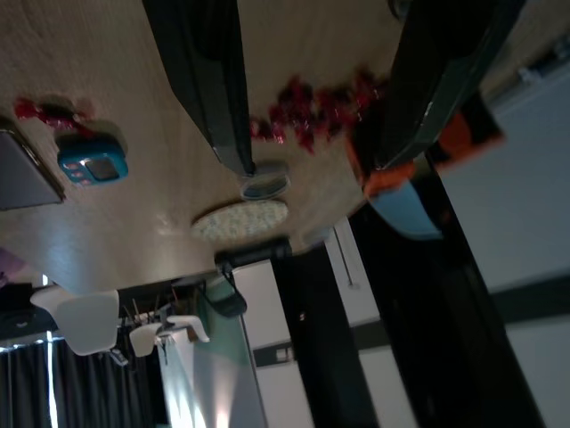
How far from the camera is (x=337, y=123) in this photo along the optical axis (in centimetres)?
44.4

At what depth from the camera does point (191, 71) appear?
6.8 cm

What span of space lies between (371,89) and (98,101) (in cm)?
27.4

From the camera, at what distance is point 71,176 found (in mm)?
367

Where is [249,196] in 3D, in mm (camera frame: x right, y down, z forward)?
(-62, -34, 564)

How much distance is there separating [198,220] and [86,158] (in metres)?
0.303

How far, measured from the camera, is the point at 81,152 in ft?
1.127

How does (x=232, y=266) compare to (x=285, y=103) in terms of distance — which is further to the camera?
(x=232, y=266)

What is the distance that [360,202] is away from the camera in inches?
32.30

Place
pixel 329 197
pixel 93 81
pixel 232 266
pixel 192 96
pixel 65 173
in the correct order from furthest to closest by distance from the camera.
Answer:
1. pixel 232 266
2. pixel 329 197
3. pixel 65 173
4. pixel 93 81
5. pixel 192 96

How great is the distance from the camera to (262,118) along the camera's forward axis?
0.399m

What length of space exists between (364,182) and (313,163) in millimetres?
116

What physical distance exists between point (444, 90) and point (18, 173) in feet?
1.369

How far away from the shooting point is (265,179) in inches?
21.59

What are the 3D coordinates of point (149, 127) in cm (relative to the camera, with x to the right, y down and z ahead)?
(-14.1, -9.2, 35.9)

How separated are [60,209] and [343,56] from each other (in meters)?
0.402

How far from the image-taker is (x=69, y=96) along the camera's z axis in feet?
0.968

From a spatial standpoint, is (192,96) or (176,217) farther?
(176,217)

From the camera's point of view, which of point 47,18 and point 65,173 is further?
point 65,173

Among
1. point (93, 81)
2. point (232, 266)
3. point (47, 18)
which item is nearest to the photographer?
point (47, 18)

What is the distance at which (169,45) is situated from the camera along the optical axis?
0.065 metres

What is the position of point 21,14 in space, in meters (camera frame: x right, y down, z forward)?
(-0.167, -0.126, 0.223)

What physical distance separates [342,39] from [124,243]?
20.64 inches
